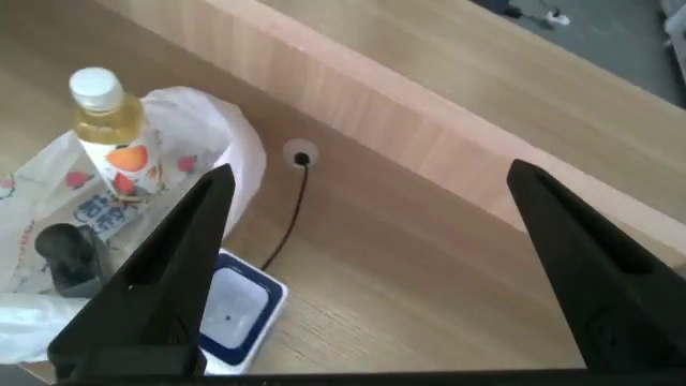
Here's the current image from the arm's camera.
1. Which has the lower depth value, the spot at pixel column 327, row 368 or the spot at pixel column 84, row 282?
The spot at pixel column 84, row 282.
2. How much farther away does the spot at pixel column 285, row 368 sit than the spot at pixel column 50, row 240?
About 3.1 inches.
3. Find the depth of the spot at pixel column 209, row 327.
About 14.2 inches.
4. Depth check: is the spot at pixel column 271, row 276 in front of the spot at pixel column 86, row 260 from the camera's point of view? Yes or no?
No.
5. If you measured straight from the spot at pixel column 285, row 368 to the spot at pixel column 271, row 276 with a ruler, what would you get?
About 4.0 inches.
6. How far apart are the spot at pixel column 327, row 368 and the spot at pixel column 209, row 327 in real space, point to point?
About 5.3 inches.
